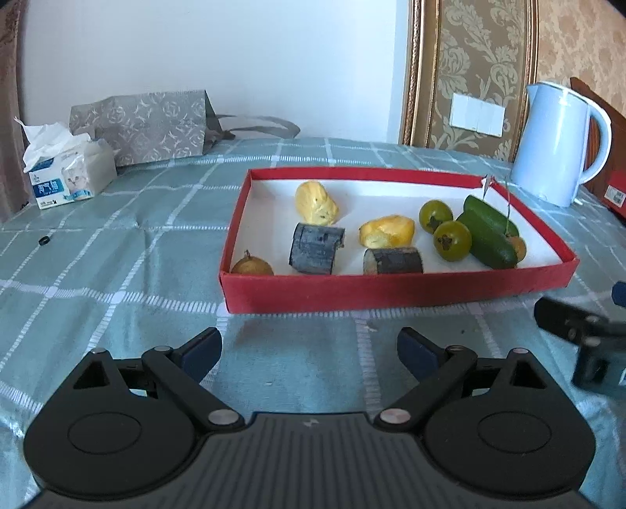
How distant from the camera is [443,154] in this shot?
1.849 ft

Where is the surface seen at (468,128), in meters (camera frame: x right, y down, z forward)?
(0.414, -0.346, 0.631)

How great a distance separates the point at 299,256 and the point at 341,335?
0.193 ft

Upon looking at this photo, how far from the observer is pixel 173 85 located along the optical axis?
62.6 centimetres

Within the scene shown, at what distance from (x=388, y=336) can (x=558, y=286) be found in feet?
0.638

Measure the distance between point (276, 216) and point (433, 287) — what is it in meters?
0.167

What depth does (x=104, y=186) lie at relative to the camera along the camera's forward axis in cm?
37.1

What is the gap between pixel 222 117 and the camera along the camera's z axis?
51.3 centimetres

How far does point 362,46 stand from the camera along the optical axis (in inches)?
23.49

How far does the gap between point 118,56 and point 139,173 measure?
52.4 centimetres

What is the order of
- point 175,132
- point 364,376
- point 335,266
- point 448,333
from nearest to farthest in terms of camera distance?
1. point 364,376
2. point 448,333
3. point 335,266
4. point 175,132

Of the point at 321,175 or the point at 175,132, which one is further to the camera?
the point at 175,132

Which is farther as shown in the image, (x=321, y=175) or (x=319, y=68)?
(x=319, y=68)

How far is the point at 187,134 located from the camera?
1.421 ft

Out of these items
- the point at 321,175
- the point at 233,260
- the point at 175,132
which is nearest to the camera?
the point at 233,260

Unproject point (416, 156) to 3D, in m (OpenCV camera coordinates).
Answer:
(0.211, -0.208, 0.530)

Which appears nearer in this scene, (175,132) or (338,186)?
(338,186)

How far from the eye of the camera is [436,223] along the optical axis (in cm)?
26.4

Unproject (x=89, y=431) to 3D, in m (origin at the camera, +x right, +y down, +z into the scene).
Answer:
(-0.050, 0.039, 0.043)

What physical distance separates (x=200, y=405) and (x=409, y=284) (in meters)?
0.145

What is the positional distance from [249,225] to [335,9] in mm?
668

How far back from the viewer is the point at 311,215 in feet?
0.862

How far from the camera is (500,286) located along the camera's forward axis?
0.186 meters
